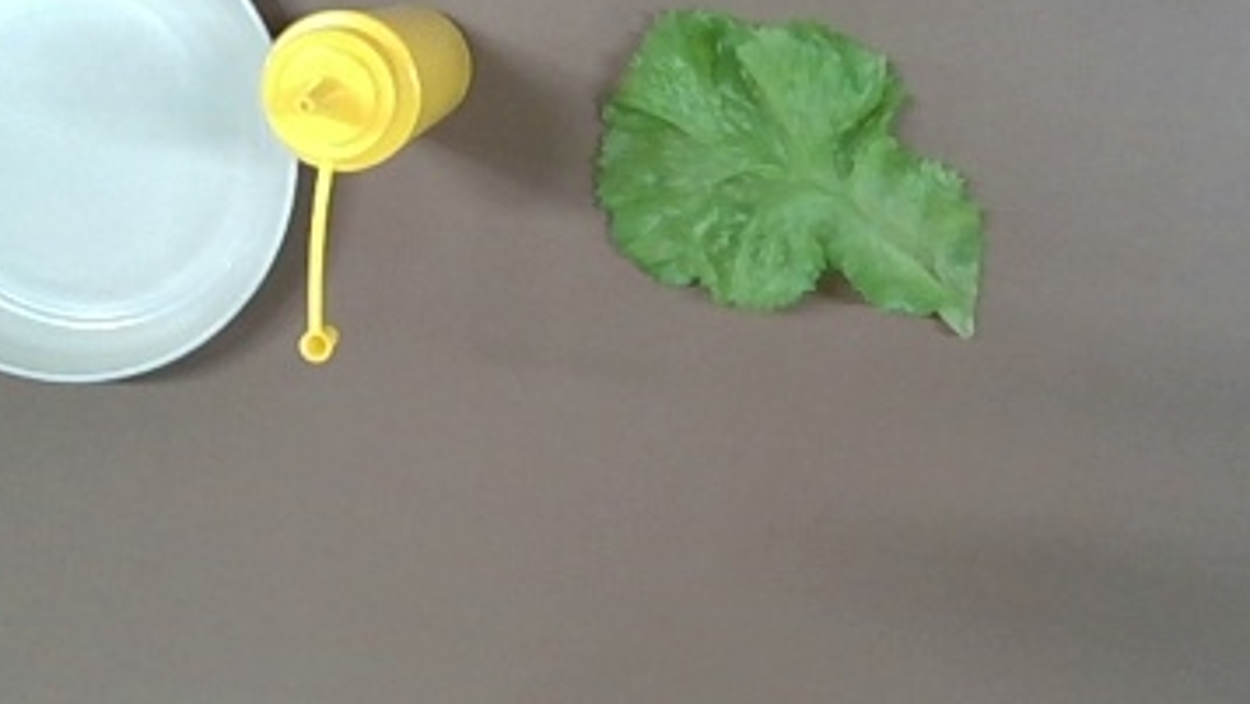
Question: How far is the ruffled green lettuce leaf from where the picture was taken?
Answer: 52.6 cm

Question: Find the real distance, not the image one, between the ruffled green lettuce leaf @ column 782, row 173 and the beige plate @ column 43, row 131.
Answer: 29.7 cm

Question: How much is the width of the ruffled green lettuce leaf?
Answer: 14.4 cm

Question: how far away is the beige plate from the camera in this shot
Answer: 54.6 cm

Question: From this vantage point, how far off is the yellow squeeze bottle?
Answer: 38.9 cm

